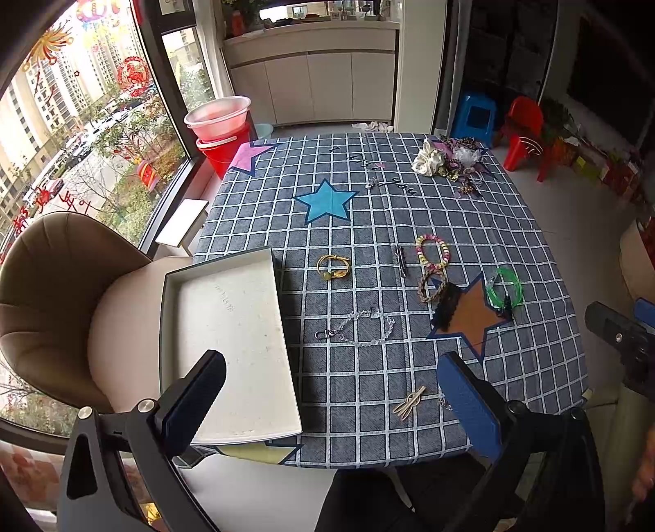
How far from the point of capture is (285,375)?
33.2 centimetres

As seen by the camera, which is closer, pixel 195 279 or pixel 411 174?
pixel 195 279

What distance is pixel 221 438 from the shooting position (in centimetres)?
28.7

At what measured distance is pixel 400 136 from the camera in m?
0.625

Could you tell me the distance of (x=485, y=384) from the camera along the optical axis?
3.03 inches

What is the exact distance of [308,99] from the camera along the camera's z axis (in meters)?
1.470

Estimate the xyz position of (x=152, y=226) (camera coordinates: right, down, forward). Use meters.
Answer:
(-0.920, -0.273, 1.056)

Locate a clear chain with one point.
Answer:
[360,325]

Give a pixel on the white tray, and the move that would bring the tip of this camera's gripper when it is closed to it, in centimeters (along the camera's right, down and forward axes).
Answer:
(229, 327), offset (-15.7, 4.1, 23.9)

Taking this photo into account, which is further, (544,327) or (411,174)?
(411,174)

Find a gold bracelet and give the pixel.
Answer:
(334, 267)

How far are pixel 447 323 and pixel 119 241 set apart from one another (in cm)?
82.3

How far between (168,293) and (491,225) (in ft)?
2.125

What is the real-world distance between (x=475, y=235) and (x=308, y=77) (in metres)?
1.620

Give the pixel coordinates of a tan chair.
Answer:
(49,287)

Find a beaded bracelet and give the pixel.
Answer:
(433,252)

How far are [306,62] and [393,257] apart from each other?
1.627 meters

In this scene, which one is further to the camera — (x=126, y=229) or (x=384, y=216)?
(x=126, y=229)

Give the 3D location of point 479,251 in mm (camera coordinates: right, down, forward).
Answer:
(283, -54, 419)

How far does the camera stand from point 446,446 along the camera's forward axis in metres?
0.265

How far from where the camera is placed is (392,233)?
445mm

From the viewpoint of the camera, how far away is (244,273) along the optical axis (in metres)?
0.420
